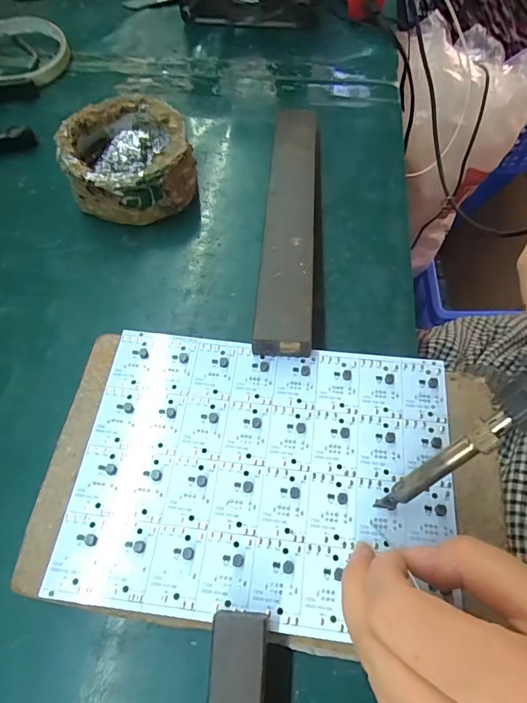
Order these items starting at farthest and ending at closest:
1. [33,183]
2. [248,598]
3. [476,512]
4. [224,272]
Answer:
[33,183]
[224,272]
[476,512]
[248,598]

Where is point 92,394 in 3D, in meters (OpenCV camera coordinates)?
(-0.090, 0.023, 0.229)

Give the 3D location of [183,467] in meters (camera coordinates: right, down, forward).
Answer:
(-0.037, 0.054, 0.202)

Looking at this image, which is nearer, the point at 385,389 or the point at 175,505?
the point at 175,505

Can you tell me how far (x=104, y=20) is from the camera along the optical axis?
0.407 metres

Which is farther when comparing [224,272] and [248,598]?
[224,272]

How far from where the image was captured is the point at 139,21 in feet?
1.322

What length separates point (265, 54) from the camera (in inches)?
15.11

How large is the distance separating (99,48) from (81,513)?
399 millimetres

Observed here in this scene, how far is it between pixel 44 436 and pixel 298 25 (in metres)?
0.404

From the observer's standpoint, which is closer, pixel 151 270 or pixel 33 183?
pixel 151 270

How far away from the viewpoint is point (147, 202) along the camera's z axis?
28.1cm

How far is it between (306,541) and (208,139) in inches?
11.46

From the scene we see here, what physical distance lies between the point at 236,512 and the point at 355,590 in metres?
0.059

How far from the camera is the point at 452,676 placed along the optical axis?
0.371 feet

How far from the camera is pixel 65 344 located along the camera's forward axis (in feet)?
0.832

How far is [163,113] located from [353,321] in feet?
0.628

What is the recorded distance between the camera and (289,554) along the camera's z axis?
18.4 centimetres

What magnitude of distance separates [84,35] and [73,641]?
0.471 m

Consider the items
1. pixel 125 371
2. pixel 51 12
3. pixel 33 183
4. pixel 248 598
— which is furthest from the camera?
pixel 51 12

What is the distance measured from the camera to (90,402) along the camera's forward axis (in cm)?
22.7

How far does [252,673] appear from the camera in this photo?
0.510 ft

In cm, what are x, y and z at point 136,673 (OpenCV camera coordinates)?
(-5.3, 13.4, 18.1)
